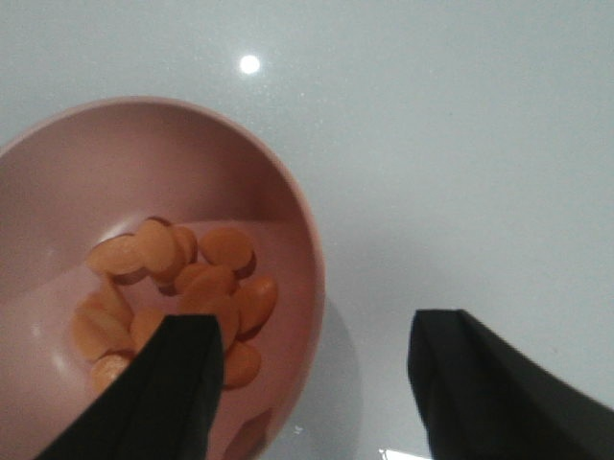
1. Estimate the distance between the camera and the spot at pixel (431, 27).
About 9.3 in.
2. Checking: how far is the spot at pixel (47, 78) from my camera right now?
About 9.4 in.
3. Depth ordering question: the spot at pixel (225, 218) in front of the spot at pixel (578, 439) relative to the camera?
Nope.
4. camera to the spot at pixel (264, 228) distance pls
About 7.5 in.
